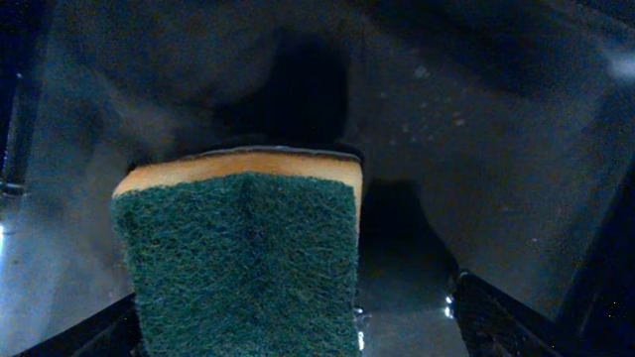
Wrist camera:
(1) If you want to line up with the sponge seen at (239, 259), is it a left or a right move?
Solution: Left.
